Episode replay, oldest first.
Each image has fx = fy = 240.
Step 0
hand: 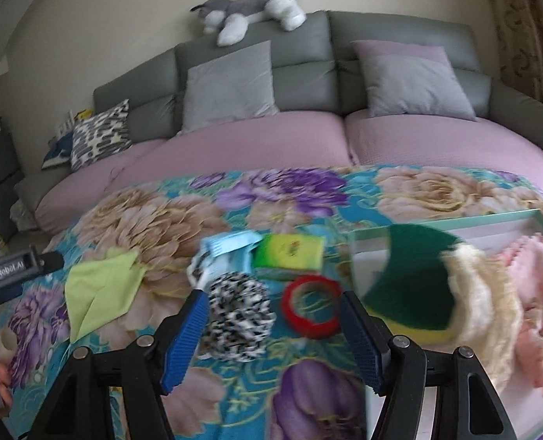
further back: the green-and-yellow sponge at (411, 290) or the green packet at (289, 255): the green packet
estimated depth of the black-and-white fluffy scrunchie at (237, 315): 159 millimetres
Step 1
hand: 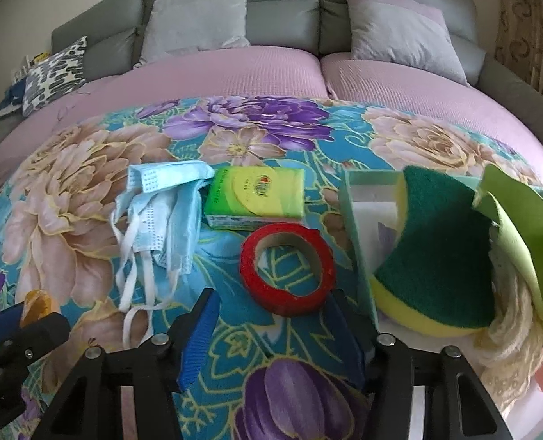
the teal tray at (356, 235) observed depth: 122 millimetres
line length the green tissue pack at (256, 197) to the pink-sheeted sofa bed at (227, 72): 399 millimetres
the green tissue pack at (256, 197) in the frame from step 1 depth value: 152 millimetres
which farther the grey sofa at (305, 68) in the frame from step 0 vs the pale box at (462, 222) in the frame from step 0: the grey sofa
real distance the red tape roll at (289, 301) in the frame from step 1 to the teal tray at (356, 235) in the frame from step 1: 49 millimetres
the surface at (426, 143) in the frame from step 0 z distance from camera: 445 millimetres
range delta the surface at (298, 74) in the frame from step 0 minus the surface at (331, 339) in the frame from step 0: 680 millimetres
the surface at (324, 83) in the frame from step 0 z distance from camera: 841 millimetres
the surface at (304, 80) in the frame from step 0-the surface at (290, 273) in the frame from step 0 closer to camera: the surface at (290, 273) in the frame from step 0
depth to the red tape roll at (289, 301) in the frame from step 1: 120 millimetres
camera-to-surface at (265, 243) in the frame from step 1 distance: 145 millimetres
